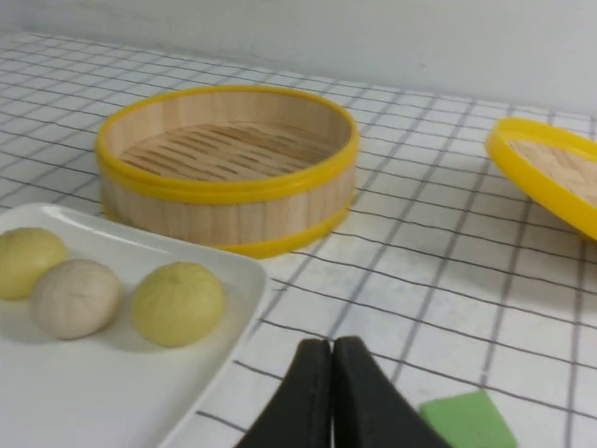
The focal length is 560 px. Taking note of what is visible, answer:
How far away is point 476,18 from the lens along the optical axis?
0.70 m

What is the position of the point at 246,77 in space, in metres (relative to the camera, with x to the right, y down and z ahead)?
(-0.076, -0.214, 0.831)

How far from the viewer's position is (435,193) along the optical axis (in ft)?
1.73

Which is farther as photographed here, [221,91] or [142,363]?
[221,91]

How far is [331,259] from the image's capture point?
0.44m

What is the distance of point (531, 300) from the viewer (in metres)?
0.39

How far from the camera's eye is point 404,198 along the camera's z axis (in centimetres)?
52.1

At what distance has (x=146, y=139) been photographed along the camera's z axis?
21.76 inches

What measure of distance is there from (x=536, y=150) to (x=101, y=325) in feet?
1.27

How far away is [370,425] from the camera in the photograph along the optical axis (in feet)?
0.27

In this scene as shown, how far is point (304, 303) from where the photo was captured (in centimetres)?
39.0

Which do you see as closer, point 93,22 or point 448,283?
point 448,283

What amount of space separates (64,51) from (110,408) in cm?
79.3

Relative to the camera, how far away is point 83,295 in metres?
0.34

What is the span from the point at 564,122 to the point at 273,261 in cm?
44.8

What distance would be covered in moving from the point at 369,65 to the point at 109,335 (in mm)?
569

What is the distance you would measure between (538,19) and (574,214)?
41.0 centimetres

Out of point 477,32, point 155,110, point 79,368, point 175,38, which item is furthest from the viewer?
point 175,38

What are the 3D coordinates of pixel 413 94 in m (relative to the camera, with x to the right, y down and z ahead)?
(0.156, -0.176, 0.770)

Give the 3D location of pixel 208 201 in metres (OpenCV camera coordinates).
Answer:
(-0.064, -0.016, 0.404)

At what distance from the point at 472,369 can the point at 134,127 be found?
374 mm

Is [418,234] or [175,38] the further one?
[175,38]

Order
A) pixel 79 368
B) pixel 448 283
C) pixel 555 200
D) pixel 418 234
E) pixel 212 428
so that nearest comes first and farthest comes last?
pixel 212 428 < pixel 79 368 < pixel 555 200 < pixel 448 283 < pixel 418 234
